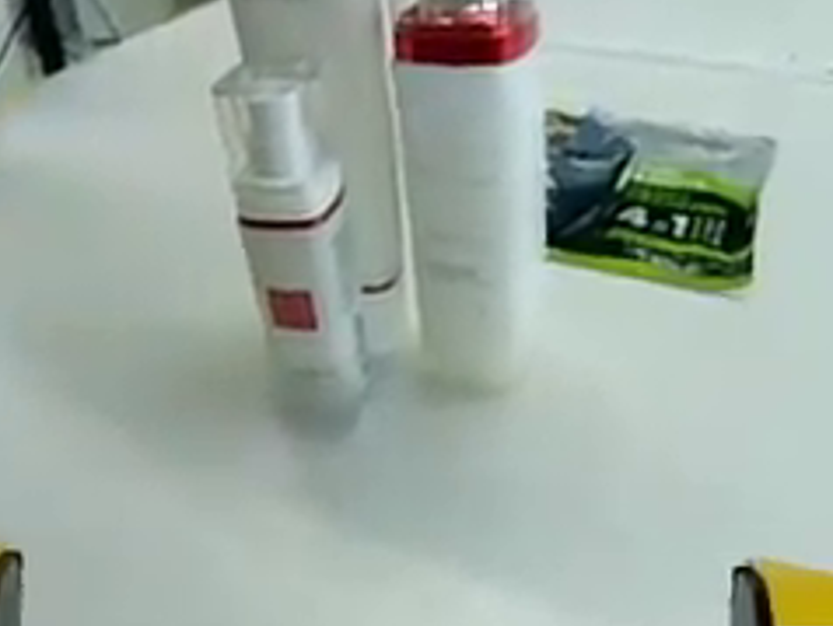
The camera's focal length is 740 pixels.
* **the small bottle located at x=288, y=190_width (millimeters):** 28
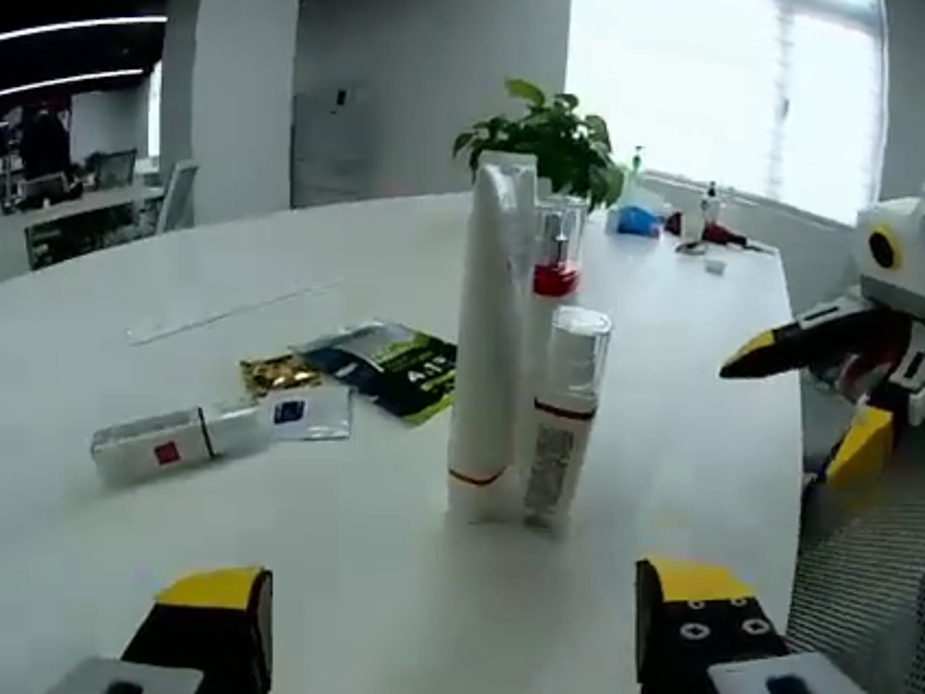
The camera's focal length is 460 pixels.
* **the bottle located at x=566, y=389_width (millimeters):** 28
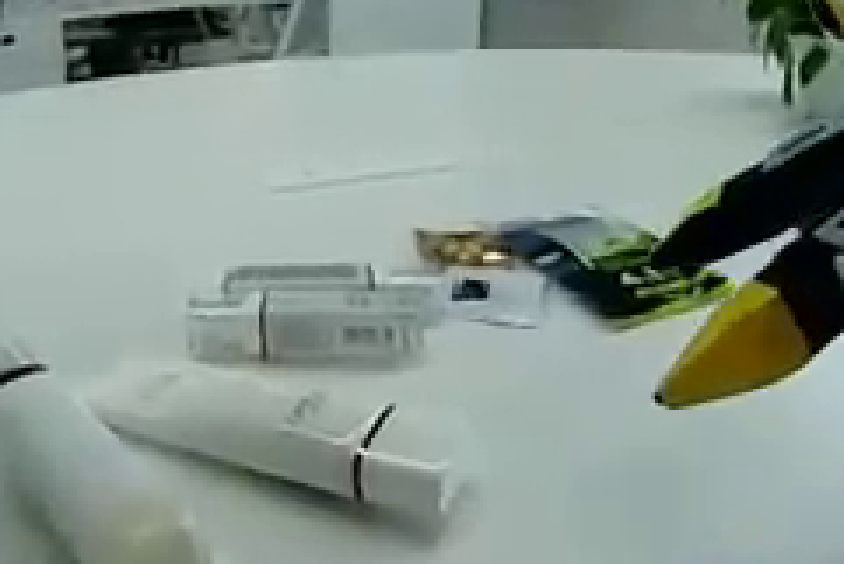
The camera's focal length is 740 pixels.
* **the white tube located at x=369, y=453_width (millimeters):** 38
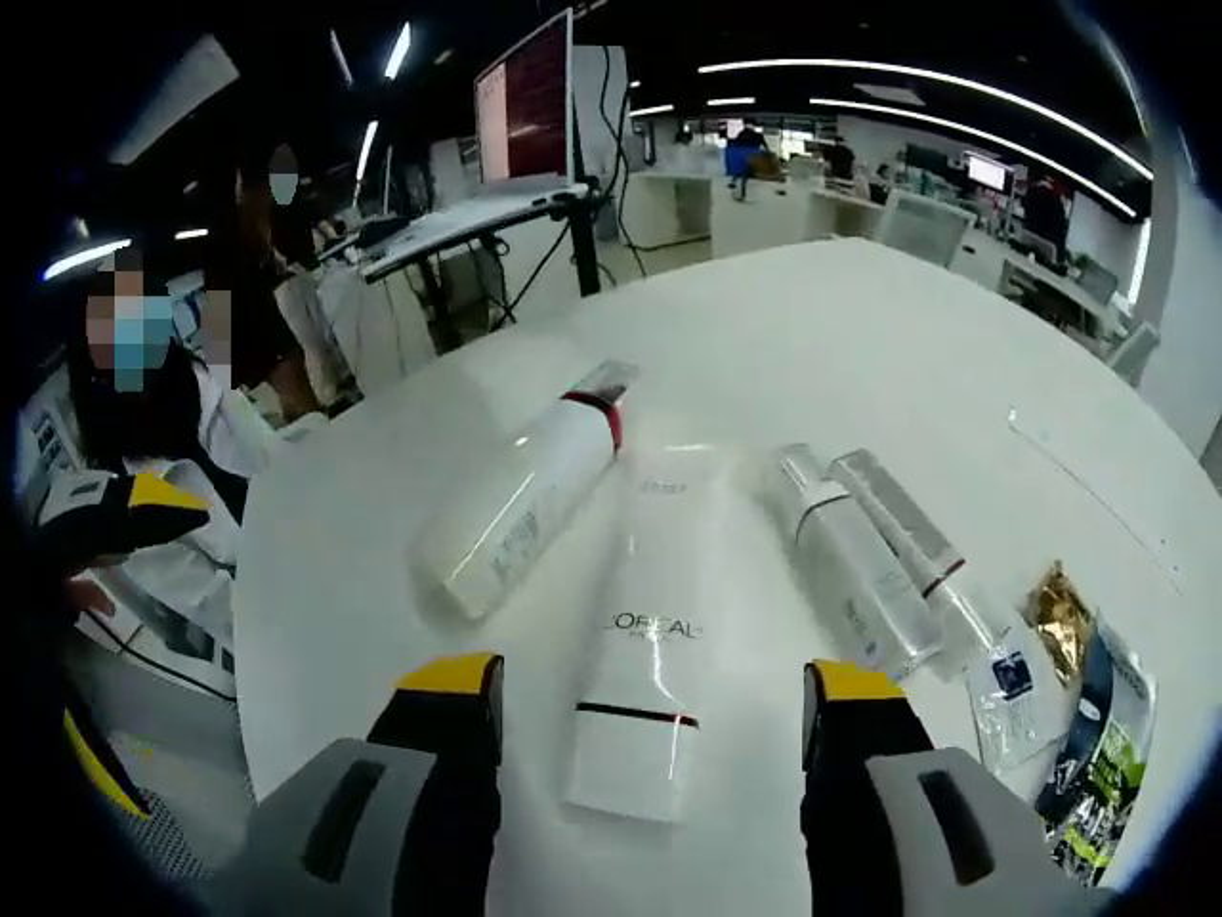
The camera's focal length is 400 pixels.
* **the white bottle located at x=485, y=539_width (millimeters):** 43
